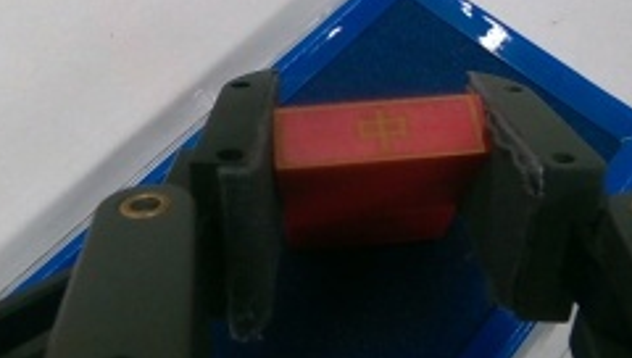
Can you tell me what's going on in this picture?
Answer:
A dark gripper holds a red box-shaped object with a gold character on it above a blue tray on a pale surface.
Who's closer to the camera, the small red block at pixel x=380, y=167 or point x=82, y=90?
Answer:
The small red block at pixel x=380, y=167.
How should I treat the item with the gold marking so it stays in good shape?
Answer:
Grip gently; avoid crushing or scratching it.
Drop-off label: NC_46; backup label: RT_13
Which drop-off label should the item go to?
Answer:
The item should go to the drop-off labelled NC_46.
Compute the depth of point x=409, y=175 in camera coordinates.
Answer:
98 mm.
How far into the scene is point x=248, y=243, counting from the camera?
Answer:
84 mm.
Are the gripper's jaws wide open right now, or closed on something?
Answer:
Closed on a red box-shaped object.
